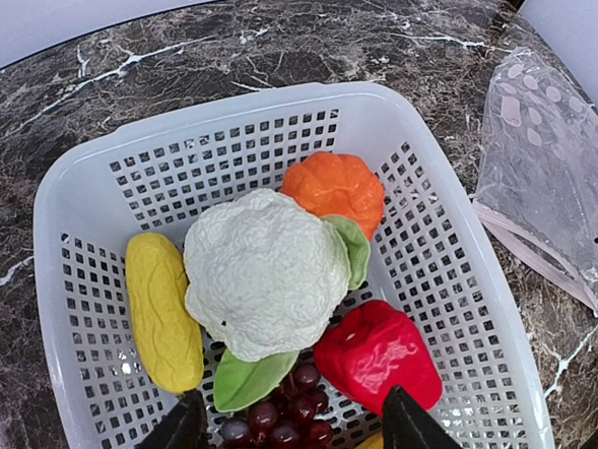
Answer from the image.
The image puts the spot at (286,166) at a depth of 0.27m.
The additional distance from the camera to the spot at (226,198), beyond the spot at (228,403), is 0.07m.
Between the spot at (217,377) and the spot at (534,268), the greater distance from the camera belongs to the spot at (534,268).
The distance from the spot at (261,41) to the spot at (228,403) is 0.39m.
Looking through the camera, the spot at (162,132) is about 0.20m away.
